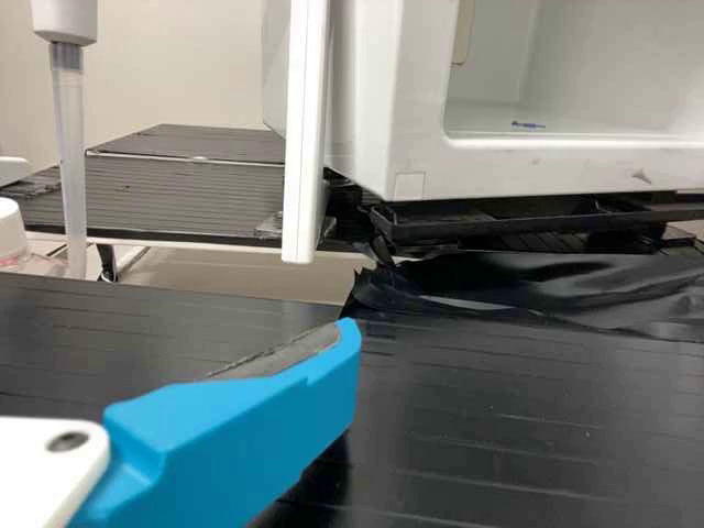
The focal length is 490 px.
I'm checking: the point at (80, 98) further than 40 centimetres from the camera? no
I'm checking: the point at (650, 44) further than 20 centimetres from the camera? yes
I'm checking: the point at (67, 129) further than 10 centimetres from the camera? yes
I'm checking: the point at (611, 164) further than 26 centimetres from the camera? yes
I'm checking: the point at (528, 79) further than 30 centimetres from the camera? yes
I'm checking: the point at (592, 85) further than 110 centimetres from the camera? no
